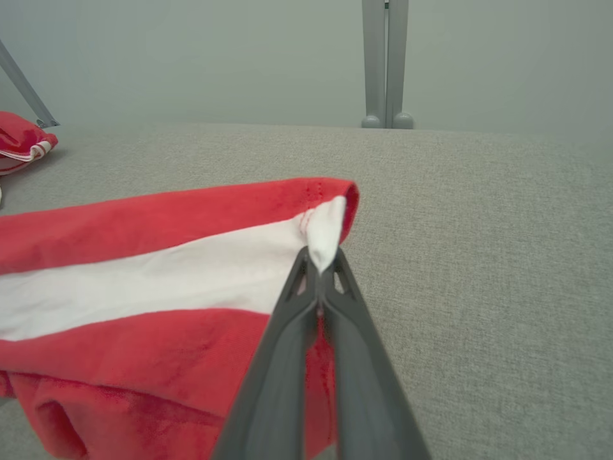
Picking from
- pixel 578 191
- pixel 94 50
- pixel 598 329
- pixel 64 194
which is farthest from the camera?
pixel 94 50

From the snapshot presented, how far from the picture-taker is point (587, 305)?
0.16m

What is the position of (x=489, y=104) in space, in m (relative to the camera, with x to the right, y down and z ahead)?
(0.312, -0.214, 0.522)

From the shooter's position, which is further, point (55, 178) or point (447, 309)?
point (55, 178)

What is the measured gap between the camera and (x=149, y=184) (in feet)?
0.97

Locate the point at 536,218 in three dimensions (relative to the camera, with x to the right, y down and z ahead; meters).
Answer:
(0.153, -0.007, 0.205)

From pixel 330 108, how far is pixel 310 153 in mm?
349

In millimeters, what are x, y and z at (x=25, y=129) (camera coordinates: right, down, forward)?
(-325, -116, 350)

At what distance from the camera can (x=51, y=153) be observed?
1.259 ft

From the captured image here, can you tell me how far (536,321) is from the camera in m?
0.16

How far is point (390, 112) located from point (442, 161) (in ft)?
1.18

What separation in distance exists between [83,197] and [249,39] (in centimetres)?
41.5

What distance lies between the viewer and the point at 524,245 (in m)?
0.19

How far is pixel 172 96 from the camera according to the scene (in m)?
0.68

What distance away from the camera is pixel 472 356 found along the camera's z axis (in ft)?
0.49

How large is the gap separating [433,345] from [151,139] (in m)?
0.37

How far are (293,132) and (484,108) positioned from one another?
39.2 centimetres

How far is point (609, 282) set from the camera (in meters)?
0.17

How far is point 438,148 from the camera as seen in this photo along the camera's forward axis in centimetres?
28.1

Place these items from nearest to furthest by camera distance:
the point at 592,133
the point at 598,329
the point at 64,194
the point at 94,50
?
the point at 598,329 < the point at 64,194 < the point at 592,133 < the point at 94,50

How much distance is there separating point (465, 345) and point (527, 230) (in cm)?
9.7

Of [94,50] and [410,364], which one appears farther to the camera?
[94,50]

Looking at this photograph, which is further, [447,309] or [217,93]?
[217,93]
